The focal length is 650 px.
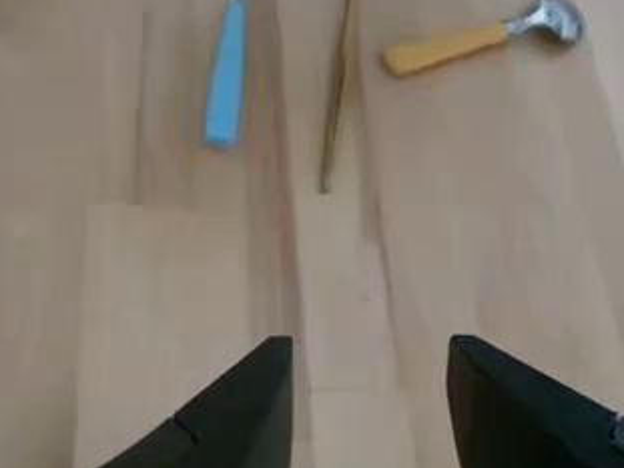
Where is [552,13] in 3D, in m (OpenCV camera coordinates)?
(0.161, -0.148, 0.437)

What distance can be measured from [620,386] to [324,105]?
0.704 ft

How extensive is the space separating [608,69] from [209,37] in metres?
0.29

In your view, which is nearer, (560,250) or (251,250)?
(251,250)

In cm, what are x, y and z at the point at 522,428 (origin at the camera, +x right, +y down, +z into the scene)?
(2.5, 2.3, 7.6)

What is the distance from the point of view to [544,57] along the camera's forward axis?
1.415ft

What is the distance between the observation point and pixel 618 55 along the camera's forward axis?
1.534 feet

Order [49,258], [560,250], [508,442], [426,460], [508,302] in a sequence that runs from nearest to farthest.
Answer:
1. [508,442]
2. [49,258]
3. [426,460]
4. [508,302]
5. [560,250]

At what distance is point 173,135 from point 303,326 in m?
0.10

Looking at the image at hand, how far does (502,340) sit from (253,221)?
0.449 ft

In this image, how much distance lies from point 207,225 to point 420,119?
0.14 metres

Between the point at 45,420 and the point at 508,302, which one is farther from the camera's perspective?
the point at 508,302

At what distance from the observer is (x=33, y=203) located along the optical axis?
0.26 meters

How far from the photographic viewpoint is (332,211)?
31.3 centimetres

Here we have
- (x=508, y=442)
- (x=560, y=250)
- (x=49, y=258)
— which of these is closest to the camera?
(x=508, y=442)

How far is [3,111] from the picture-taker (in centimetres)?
26.9

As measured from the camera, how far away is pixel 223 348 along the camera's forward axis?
265 mm

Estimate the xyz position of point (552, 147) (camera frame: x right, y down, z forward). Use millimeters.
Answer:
(147, -52, 396)

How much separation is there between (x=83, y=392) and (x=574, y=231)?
27.9 cm

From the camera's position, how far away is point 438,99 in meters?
0.38

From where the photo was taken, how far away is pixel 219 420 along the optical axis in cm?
7.2

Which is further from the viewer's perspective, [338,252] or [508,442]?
[338,252]

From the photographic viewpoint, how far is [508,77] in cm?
40.8
